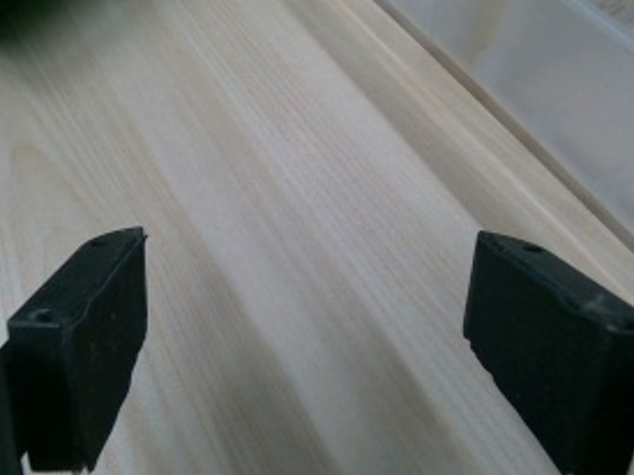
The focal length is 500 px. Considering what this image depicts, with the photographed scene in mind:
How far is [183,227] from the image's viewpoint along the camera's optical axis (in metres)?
0.15

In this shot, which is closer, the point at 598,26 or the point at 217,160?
the point at 598,26

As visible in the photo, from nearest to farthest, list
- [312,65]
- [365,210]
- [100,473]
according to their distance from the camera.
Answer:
[100,473] < [365,210] < [312,65]

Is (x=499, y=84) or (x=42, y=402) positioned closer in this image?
(x=42, y=402)

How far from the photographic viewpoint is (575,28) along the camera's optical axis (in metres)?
0.12

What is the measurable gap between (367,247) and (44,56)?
14.0cm

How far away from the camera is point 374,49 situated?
182 mm

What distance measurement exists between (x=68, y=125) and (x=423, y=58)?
12.6 centimetres

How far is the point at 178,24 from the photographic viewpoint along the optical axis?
0.609 feet

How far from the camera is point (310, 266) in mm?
142

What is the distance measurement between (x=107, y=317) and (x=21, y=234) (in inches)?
3.59

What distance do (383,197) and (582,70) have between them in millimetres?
58

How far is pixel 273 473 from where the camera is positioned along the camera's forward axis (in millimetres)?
117

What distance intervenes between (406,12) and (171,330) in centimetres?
13.7

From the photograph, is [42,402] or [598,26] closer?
[42,402]

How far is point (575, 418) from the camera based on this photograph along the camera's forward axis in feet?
0.25

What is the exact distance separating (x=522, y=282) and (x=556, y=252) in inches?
2.82

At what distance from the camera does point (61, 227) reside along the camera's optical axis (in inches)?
5.66

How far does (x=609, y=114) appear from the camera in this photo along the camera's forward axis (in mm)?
128

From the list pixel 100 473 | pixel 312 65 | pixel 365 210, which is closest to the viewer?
pixel 100 473

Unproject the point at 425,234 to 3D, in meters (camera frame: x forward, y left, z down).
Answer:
(0.149, -0.031, -0.001)

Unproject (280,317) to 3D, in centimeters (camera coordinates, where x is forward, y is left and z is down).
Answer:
(13.5, 1.0, 2.1)

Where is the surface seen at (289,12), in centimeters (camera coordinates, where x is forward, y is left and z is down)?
(19.0, 1.1, -8.7)
